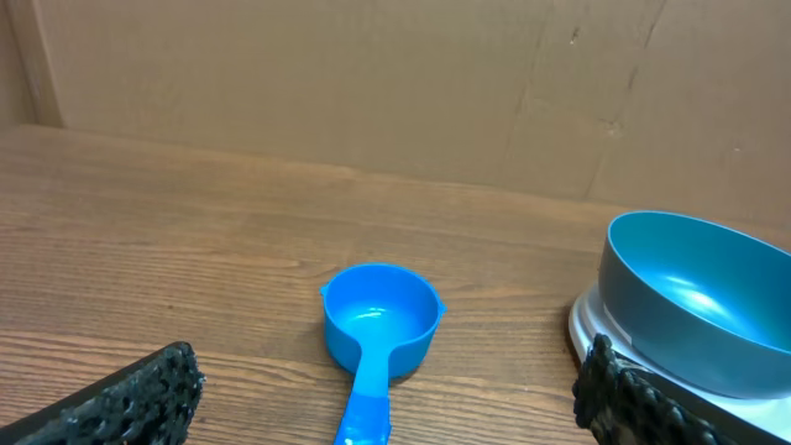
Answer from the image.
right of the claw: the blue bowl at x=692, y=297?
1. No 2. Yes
2.
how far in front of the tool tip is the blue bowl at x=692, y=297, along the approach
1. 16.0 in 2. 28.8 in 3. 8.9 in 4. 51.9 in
3.
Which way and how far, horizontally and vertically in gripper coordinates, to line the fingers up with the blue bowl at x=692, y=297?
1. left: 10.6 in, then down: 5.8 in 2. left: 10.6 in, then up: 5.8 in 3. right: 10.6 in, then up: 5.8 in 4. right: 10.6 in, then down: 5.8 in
4.
